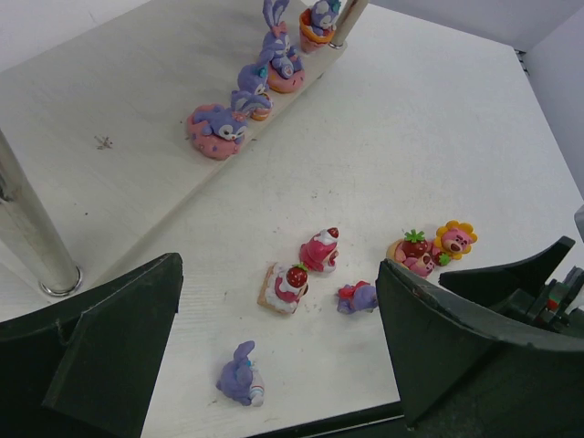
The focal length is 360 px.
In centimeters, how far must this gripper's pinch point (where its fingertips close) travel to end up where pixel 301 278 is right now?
21.1

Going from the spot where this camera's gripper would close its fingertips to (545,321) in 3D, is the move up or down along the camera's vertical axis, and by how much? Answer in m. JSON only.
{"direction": "down", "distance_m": 0.048}

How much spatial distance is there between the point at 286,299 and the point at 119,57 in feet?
1.019

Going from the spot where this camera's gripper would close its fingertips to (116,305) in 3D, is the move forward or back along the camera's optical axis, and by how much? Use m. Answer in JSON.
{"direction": "back", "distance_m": 0.054}

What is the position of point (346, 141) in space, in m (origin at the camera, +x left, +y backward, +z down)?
(-0.085, -0.543, -0.123)

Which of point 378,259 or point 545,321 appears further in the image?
point 378,259

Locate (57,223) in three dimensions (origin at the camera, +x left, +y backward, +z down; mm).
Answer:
(195, -297, 0)

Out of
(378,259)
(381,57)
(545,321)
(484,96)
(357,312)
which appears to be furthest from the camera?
(484,96)

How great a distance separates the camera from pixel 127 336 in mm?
101

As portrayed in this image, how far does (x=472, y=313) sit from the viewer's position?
87mm

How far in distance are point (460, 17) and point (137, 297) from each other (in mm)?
938

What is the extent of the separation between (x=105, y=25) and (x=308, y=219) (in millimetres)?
317

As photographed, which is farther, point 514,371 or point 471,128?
point 471,128

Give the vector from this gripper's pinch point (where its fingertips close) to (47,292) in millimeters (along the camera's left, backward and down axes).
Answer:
(180, -122, 36)

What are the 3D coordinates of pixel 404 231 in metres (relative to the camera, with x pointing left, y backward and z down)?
(-0.167, -0.522, 0.012)

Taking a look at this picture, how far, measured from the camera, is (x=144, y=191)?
33.5 cm

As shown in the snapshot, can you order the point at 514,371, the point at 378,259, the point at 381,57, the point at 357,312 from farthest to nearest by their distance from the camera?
the point at 381,57 → the point at 378,259 → the point at 357,312 → the point at 514,371

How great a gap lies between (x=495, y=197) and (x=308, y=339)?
17.56 inches

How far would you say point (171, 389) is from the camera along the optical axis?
1.115 ft

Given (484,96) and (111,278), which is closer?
(111,278)

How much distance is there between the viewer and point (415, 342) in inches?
4.04

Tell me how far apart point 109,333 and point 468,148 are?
69.7cm

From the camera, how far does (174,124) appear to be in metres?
0.371

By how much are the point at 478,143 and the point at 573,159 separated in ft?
1.047

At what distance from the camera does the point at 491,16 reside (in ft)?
2.626

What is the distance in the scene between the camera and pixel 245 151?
18.48 inches

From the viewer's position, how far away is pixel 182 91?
0.390 metres
